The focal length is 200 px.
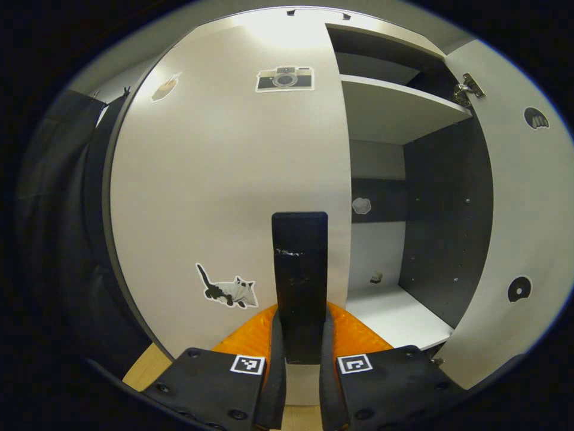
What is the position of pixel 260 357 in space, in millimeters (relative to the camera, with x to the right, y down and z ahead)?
(-14, 76, 66)

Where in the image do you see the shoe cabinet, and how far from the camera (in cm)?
(396, 108), 21.1 cm

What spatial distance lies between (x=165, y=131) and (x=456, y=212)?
1.394 ft

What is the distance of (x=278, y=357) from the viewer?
69 millimetres

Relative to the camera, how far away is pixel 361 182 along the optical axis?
1.328 ft

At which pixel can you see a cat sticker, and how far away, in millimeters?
(227, 290), 142 millimeters

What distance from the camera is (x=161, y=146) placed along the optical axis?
0.136 meters

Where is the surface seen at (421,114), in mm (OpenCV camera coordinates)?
(212, -188, 208)

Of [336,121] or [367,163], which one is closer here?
[336,121]

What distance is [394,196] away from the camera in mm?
404

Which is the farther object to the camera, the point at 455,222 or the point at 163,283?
the point at 455,222

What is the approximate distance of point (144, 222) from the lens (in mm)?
143

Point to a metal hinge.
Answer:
[466,87]

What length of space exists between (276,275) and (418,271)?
0.405 meters

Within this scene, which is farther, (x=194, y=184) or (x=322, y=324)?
(x=194, y=184)

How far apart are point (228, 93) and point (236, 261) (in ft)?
0.529

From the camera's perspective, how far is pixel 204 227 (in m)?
0.139

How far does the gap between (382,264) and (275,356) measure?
44.6cm

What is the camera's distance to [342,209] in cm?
12.9

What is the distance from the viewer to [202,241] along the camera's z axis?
14.0cm
